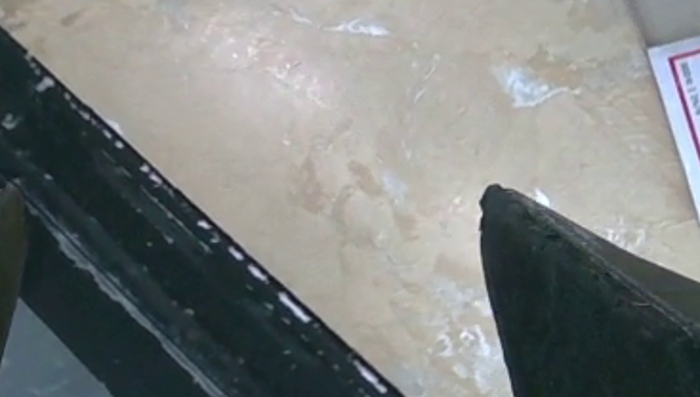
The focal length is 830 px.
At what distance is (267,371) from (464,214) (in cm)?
12.3

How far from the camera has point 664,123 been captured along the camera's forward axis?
12.80 inches

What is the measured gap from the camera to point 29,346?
44.1 centimetres

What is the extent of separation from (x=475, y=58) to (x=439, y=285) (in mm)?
99

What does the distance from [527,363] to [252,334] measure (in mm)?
281

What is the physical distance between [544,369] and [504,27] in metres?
0.231

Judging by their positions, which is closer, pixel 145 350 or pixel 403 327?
pixel 403 327

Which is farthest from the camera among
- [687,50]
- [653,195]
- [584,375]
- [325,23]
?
[325,23]

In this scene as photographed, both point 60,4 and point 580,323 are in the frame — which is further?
point 60,4

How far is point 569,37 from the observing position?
1.074 feet

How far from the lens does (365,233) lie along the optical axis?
0.373m

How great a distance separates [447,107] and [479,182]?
1.32 inches

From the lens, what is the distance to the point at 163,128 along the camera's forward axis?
0.393 m

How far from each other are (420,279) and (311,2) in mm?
129

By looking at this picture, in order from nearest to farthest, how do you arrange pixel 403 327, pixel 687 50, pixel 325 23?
pixel 687 50, pixel 325 23, pixel 403 327

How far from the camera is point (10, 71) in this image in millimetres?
410

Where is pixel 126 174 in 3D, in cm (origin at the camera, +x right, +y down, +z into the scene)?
(-11.1, -1.2, 40.2)

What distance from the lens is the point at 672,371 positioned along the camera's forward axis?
89 millimetres

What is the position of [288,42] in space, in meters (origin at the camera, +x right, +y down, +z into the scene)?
(-0.028, -0.069, 0.363)

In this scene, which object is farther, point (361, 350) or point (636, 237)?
point (361, 350)

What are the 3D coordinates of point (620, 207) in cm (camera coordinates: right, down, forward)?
(10.4, 0.2, 33.8)

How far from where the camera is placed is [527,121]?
34.0cm

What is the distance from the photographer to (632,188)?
13.18 inches
